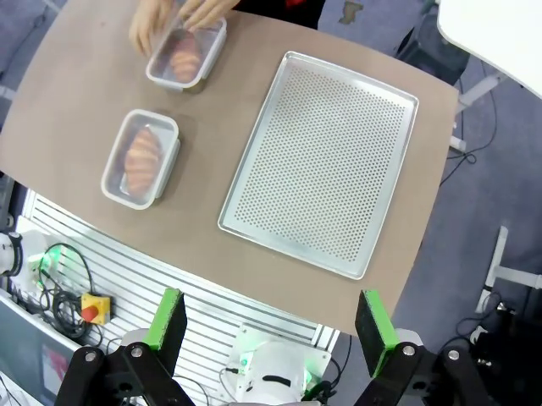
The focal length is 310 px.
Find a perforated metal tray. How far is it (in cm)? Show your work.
Location: (309, 198)
Edges: (251, 137), (393, 190)
Size in the image = sqrt((393 - 251)**2 + (190 - 137)**2) = 152 px
Actual size ~ 30.6 cm
Depth = focal length * actual size / size in the image = 310 * 30.6 / 152 = 62.4 cm
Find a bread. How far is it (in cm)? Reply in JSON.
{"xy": [144, 156], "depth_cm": 58.7}
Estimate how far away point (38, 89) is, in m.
0.66
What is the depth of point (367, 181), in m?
0.59
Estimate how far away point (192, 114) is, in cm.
62.4
